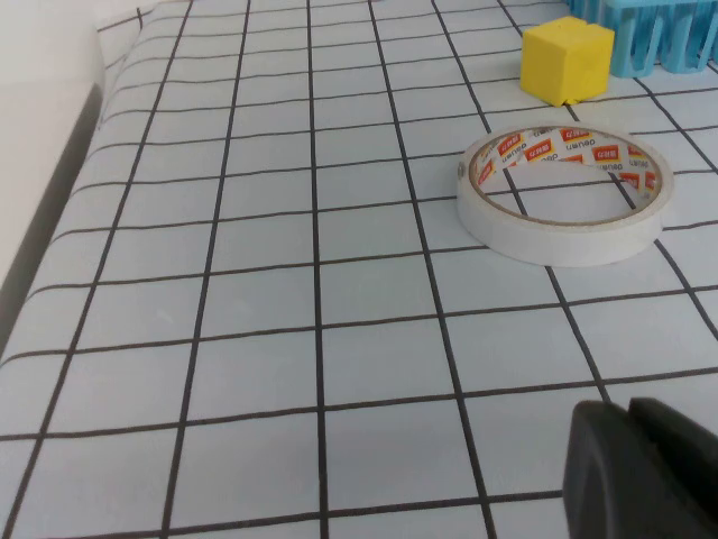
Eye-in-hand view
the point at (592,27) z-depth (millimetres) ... 380
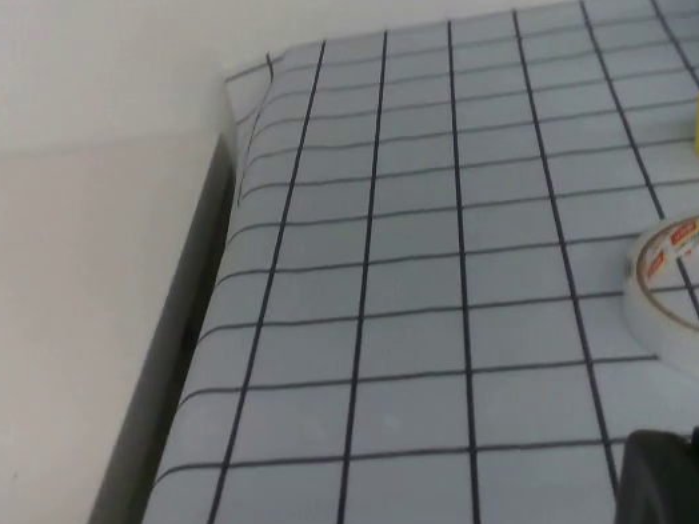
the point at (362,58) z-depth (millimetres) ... 621
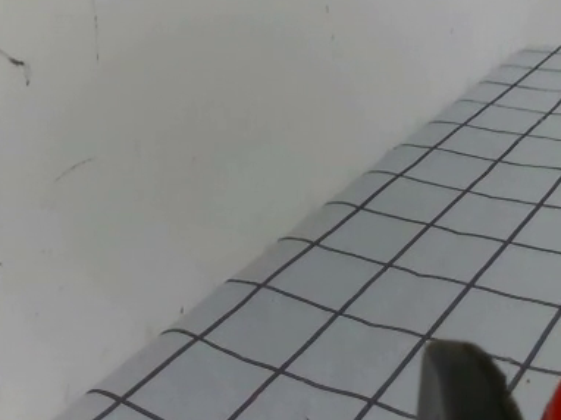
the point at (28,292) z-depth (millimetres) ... 296
